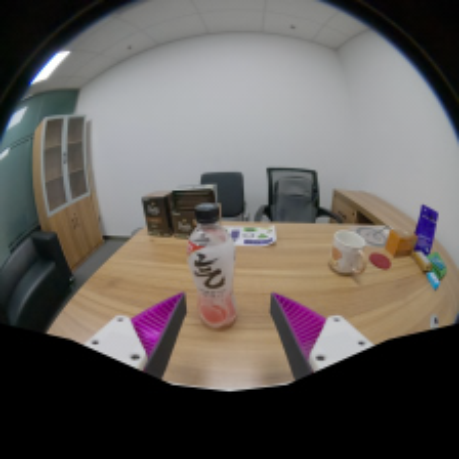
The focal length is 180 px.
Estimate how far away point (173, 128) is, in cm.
151.9
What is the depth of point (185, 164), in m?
1.673
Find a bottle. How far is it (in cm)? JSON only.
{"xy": [212, 251], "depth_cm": 21.0}
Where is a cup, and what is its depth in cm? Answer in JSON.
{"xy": [347, 257], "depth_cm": 35.2}
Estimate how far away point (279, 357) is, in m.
0.216
